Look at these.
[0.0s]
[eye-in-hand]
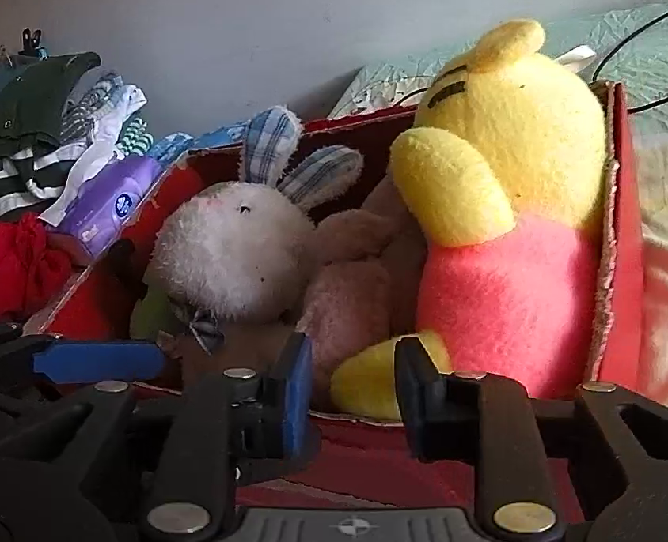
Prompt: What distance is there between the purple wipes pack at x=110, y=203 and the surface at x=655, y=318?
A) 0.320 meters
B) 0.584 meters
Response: B) 0.584 meters

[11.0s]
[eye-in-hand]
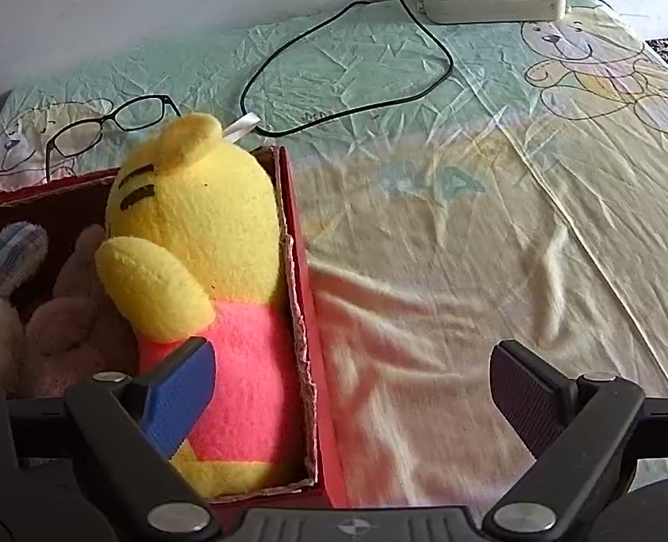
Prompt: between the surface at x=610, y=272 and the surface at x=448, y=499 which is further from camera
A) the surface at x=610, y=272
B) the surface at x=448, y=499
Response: A) the surface at x=610, y=272

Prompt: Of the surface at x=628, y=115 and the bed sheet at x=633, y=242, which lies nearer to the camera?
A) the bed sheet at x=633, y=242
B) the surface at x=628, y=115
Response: A) the bed sheet at x=633, y=242

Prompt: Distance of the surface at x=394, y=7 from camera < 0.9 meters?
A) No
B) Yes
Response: B) Yes

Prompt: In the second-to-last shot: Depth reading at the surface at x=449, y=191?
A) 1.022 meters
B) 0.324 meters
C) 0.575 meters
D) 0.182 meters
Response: D) 0.182 meters

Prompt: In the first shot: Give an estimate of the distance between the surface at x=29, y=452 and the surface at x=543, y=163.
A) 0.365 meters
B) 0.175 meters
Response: B) 0.175 meters

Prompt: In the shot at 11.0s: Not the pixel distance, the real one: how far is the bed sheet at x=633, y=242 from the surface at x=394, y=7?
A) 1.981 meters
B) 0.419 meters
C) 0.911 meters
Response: B) 0.419 meters

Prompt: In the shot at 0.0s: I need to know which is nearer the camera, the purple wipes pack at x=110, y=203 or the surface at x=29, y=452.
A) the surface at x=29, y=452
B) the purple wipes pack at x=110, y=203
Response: A) the surface at x=29, y=452

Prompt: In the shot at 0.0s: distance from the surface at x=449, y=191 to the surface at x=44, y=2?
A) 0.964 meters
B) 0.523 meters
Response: A) 0.964 meters

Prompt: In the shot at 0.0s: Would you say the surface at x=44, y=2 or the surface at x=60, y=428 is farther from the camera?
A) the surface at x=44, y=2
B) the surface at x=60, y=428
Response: A) the surface at x=44, y=2

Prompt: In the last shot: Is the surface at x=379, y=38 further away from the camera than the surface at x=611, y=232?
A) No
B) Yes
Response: B) Yes

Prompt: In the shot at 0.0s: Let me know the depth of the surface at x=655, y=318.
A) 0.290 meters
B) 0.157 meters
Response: A) 0.290 meters

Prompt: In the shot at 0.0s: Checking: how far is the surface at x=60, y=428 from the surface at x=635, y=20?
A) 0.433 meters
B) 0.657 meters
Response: B) 0.657 meters

